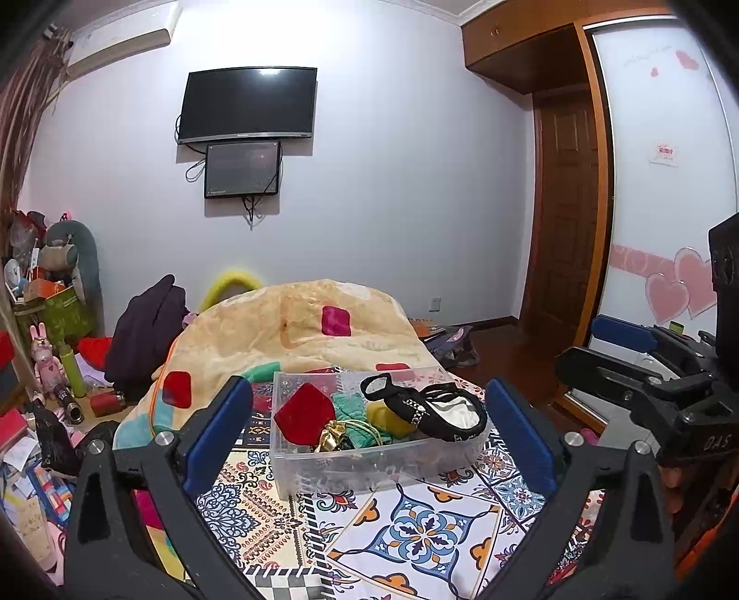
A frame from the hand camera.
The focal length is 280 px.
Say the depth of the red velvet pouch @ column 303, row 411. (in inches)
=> ~11.5 inches
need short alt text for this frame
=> Robot grippers on either side of a clear bin of fabric items in a cluttered room.
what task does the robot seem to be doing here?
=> Probably sorting or picking cloth items from a bin
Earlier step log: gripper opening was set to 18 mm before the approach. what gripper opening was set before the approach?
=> 18 mm
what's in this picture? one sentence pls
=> A cluttered bedroom with robot grippers in front of a clear plastic bin of small cloth items on a patterned cloth, with a blanket behind it and two screens on the wall.
